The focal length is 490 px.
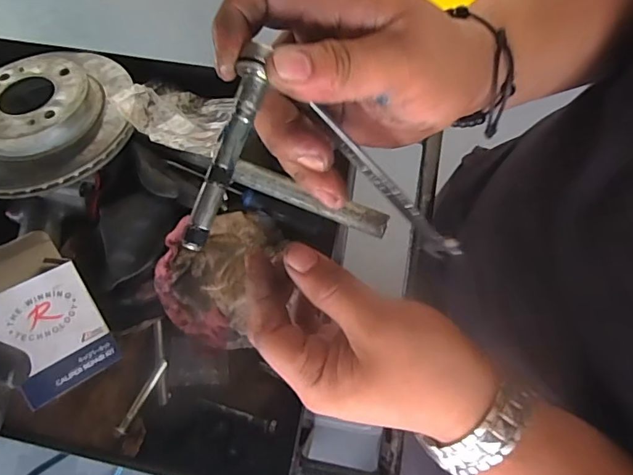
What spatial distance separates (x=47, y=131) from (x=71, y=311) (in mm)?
191

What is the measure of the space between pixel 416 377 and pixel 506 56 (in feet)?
0.534

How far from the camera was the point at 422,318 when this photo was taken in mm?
238

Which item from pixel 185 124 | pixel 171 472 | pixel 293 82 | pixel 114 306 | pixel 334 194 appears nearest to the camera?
pixel 293 82

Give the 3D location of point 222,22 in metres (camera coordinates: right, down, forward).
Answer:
(-0.038, -0.087, 0.195)

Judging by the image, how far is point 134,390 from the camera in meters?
0.499

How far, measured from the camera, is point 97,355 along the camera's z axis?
46.7cm

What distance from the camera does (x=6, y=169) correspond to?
0.492m

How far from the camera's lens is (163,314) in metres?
0.516

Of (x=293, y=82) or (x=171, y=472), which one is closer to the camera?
(x=293, y=82)

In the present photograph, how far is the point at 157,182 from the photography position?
511 millimetres

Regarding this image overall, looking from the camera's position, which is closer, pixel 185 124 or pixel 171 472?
pixel 171 472

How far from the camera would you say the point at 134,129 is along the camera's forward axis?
530 millimetres

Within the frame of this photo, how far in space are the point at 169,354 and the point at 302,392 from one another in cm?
30.8

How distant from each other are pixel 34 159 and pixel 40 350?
0.664ft

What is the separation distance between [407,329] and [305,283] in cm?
5.3

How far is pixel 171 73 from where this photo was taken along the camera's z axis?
1.967 feet

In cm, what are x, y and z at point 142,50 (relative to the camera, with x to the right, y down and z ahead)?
(-67.3, -72.3, 184.2)

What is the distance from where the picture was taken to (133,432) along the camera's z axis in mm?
486

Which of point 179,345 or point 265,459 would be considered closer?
point 265,459

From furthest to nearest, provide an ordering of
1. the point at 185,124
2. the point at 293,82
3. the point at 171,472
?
1. the point at 185,124
2. the point at 171,472
3. the point at 293,82

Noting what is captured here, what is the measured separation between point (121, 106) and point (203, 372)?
0.998ft

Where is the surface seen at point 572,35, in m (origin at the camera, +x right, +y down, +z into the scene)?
(0.145, -0.115, 0.288)
